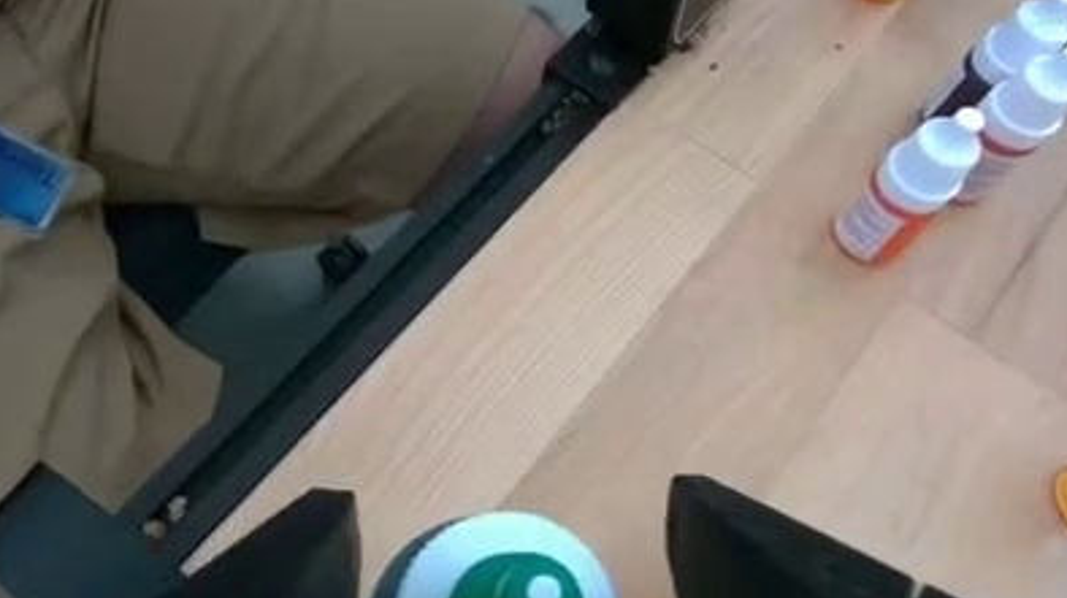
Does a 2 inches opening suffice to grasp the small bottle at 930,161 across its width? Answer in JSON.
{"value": true}

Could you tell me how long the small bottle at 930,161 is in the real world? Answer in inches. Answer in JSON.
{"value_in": 1.8}

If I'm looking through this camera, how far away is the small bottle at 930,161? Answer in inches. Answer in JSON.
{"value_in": 7.9}

